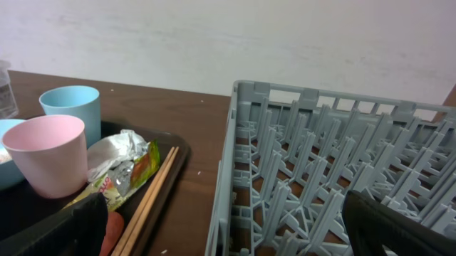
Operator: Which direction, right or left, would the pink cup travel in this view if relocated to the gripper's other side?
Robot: right
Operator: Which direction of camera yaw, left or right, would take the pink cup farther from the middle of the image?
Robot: right
